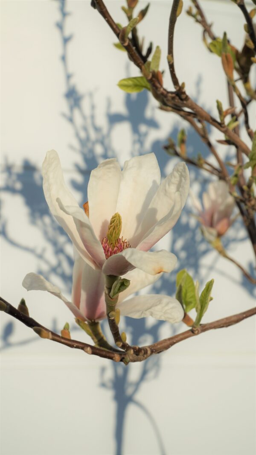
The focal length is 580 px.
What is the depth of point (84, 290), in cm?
41.6
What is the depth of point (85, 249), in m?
0.373
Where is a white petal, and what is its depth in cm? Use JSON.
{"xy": [67, 199], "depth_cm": 37.4}
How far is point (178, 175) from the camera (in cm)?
36.4
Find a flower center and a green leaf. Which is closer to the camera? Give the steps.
Flower center: at (114, 237), depth ≈ 37.4 cm
Green leaf: at (203, 302), depth ≈ 42.7 cm
Comparison: 37.4 < 42.7
Closer to the camera: flower center
